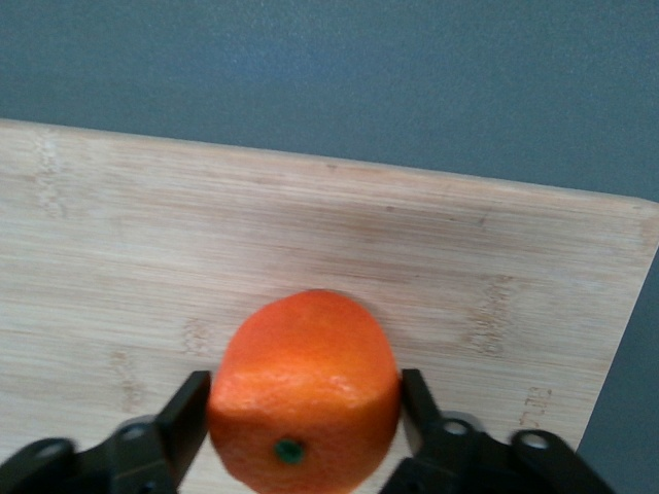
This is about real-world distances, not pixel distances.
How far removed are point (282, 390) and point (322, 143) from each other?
3.69 inches

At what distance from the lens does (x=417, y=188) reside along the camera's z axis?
0.150 m

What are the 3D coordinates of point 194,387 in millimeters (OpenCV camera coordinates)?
(-49, 48, 140)

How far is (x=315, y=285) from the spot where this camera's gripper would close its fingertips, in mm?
48

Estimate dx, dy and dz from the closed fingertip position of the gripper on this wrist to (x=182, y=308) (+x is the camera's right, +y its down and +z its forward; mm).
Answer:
(-55, -38, 8)

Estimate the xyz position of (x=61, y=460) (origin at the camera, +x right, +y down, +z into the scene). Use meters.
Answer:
(-0.068, 0.052, 0.098)

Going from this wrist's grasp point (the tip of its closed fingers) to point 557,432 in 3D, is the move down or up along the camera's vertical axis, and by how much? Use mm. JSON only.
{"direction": "down", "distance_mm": 21}

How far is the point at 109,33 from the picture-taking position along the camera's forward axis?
0.150 meters

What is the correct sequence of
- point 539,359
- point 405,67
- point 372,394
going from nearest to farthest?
1. point 372,394
2. point 405,67
3. point 539,359

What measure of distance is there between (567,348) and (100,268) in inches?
7.90

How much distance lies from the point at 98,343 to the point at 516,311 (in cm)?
18.4

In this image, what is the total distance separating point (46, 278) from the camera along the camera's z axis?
6.75 inches

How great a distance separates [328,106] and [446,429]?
11.9 centimetres

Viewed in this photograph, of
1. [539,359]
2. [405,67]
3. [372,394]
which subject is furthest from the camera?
[539,359]

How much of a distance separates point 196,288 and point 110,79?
0.089m

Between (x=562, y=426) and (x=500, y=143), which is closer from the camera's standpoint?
(x=500, y=143)

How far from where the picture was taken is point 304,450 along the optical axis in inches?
4.77

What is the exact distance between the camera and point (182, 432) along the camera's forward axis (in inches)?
4.93

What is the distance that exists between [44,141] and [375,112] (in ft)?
0.420

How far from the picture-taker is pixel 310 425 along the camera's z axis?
4.70 inches

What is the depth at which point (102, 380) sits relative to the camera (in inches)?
7.39

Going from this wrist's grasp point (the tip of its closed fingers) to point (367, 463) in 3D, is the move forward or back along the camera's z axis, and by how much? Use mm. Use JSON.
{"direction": "back", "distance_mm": 37}

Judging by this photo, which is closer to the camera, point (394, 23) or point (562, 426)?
point (394, 23)

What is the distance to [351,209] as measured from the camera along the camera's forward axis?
154 mm

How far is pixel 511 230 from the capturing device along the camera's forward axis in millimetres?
152

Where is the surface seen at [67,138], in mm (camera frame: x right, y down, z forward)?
(-102, -43, 152)
